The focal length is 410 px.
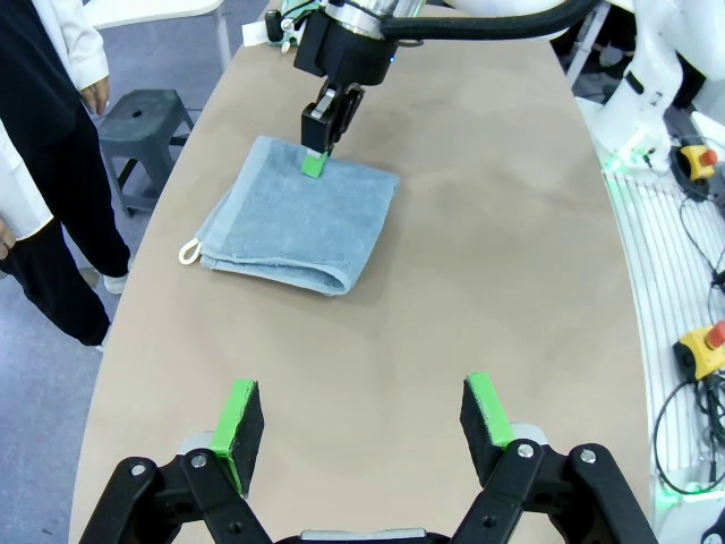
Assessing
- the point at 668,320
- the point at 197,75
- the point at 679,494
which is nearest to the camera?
the point at 679,494

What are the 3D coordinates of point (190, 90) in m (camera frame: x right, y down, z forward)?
(-0.896, -0.997, 1.871)

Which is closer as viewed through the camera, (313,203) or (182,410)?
(182,410)

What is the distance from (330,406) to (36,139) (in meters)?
0.705

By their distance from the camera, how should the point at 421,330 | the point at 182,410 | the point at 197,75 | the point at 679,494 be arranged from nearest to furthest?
1. the point at 182,410
2. the point at 421,330
3. the point at 679,494
4. the point at 197,75

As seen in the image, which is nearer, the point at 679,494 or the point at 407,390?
the point at 407,390

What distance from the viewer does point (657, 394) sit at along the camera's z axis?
0.524 meters

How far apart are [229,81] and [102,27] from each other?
0.524 m

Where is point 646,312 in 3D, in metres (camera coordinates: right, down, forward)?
(0.493, 0.056, 0.590)

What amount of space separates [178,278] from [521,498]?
1.347 ft

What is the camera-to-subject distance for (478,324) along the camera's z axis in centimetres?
41.0

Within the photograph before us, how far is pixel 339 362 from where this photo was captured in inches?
15.07

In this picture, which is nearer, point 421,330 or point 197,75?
point 421,330

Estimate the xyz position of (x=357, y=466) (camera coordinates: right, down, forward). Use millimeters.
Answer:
(-4, 165, 339)

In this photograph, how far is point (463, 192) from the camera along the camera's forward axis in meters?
0.490

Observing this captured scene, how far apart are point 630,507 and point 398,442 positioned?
0.985 feet

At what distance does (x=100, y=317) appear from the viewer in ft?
3.360

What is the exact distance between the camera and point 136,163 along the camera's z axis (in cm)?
150.4

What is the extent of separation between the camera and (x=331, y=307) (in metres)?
0.408

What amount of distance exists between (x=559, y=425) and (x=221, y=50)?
4.214 feet

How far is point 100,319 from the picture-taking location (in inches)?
40.43

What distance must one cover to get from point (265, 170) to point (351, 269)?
175 millimetres

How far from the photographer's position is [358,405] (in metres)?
0.365
